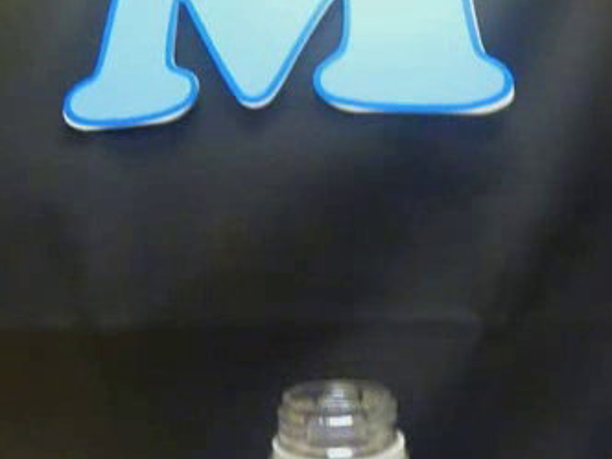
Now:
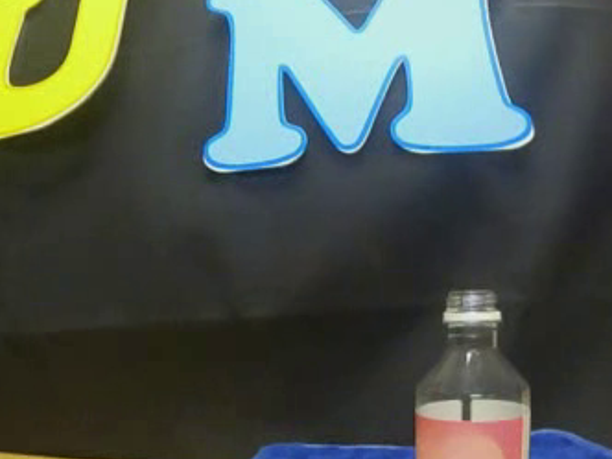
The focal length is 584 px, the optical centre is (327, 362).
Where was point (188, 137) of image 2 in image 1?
[51, 86]
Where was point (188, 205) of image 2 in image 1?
[40, 173]
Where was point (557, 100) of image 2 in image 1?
[547, 56]
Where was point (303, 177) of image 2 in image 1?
[191, 140]
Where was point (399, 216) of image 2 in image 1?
[319, 197]
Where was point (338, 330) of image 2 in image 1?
[221, 350]
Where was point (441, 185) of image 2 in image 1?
[380, 158]
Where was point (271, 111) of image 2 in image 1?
[157, 52]
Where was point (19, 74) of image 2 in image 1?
out of view
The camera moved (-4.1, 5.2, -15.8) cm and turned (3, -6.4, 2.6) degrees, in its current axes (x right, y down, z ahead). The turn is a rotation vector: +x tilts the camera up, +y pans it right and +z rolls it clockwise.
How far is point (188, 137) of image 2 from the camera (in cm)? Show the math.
In image 1: (51, 86)
Lens distortion: too large to triangulate
Estimated depth ≈ 59.2 cm
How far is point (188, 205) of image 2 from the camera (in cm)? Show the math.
In image 1: (40, 173)
Lens distortion: too large to triangulate
Estimated depth ≈ 59.9 cm
